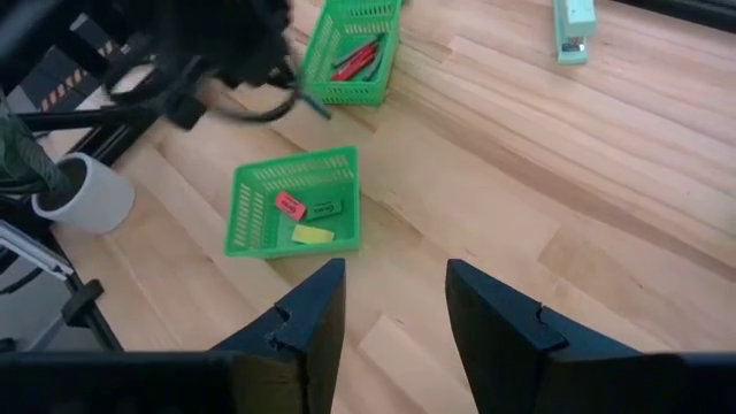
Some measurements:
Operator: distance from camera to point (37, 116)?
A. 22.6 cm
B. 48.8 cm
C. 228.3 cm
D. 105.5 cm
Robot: B
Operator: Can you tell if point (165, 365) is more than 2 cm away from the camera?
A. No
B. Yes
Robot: B
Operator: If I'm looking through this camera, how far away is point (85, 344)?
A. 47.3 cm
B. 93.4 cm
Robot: A
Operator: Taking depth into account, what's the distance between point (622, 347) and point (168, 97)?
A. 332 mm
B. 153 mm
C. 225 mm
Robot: A
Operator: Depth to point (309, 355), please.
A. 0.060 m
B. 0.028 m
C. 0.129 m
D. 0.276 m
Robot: A
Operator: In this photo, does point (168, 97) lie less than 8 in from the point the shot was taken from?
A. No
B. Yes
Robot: A
